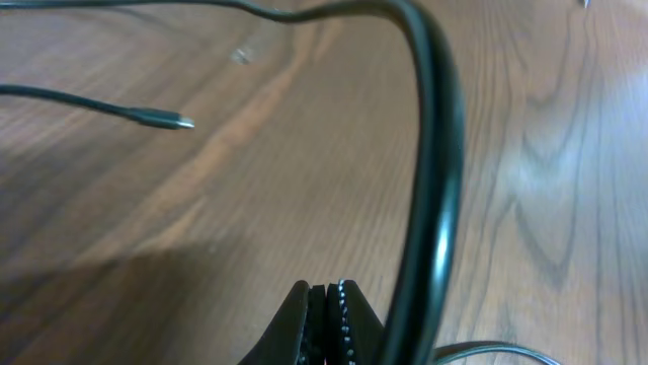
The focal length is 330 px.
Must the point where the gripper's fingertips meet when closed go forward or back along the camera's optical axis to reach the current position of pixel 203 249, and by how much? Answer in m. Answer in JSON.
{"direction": "forward", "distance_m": 0.066}

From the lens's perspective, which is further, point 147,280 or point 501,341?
point 501,341

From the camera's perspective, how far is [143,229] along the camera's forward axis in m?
0.157

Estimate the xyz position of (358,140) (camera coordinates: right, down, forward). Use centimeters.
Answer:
(2.2, -2.9, 22.4)

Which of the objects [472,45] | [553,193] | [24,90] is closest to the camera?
[24,90]

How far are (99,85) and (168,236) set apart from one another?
0.337ft

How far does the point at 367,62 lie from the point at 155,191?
0.613ft

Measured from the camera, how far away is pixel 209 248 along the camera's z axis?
16.2 cm

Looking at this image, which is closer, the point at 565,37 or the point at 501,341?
the point at 501,341

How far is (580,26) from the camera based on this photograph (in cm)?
43.0

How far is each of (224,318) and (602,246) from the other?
0.882ft

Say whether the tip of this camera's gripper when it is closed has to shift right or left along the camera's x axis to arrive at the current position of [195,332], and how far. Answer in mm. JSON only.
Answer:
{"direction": "left", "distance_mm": 56}

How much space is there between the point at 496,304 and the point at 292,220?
0.130 meters

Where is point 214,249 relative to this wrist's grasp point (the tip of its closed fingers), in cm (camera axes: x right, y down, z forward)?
(-5.5, -0.1, 6.7)

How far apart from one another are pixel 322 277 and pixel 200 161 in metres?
0.092

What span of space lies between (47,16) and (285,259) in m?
0.209

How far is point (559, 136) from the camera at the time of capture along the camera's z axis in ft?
0.966

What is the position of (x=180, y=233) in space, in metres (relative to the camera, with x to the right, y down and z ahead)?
(-0.072, 0.025, 0.162)

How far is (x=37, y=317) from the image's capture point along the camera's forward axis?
0.427 feet

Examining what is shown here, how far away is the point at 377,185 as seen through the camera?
21.0 centimetres

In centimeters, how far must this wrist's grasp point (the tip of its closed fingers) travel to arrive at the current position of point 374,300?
8.7

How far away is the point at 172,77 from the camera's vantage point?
0.206m

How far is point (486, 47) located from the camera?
33.5 centimetres

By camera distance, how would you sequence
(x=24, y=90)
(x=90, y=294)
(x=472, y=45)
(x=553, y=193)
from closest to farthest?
(x=90, y=294)
(x=24, y=90)
(x=553, y=193)
(x=472, y=45)

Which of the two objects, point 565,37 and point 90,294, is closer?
point 90,294

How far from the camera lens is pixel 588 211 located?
0.842ft

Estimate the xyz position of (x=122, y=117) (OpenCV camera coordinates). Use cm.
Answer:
(-11.5, -3.7, 18.3)
